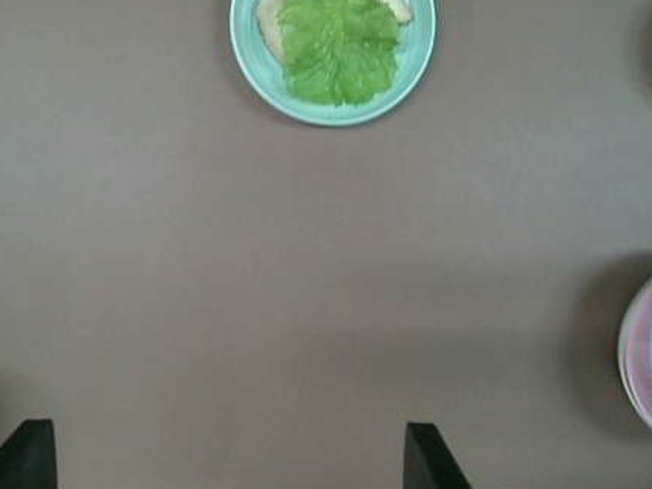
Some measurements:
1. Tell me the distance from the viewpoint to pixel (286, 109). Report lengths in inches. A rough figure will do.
23 in
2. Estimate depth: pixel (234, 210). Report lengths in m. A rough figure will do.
0.59 m
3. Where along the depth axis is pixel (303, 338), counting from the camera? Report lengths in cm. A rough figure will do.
61 cm
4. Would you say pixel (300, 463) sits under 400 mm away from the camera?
no
